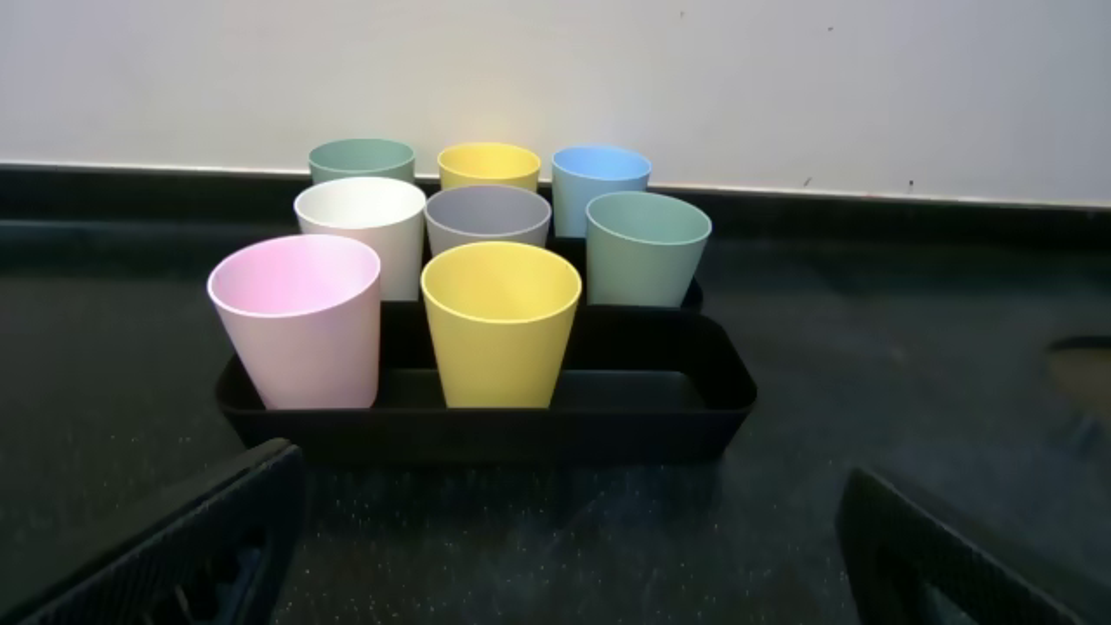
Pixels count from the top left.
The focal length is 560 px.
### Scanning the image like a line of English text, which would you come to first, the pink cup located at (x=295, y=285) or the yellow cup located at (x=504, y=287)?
the pink cup

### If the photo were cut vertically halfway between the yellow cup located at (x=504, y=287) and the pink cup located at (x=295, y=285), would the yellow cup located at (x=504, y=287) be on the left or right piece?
right

